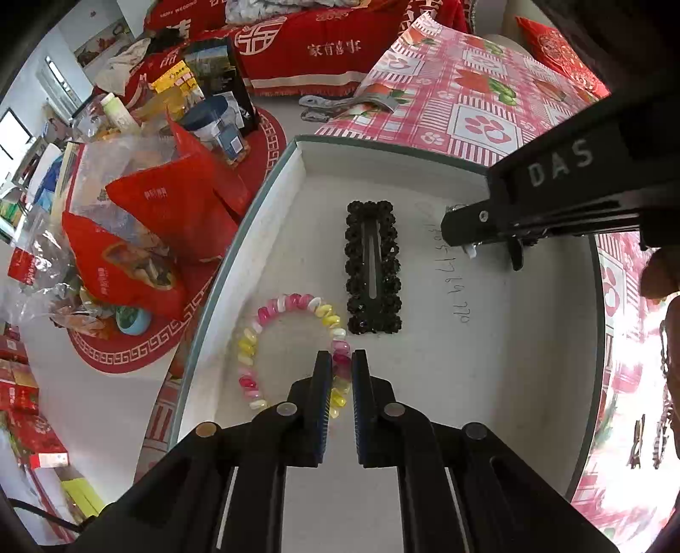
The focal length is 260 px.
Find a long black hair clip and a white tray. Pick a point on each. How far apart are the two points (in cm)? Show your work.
Long black hair clip: pixel (372, 248), depth ≈ 14.1 cm
White tray: pixel (520, 369), depth ≈ 11.8 cm
Gap in the image plane ≈ 10.8 cm
Depth gap = 14.1 - 11.8 = 2.3 cm
Distance = sqrt(gap in the image plane^2 + depth gap^2) = sqrt(10.8^2 + 2.3^2) = 11.0 cm
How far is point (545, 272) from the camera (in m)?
0.13
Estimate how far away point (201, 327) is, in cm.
11.1
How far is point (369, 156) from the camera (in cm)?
14.8
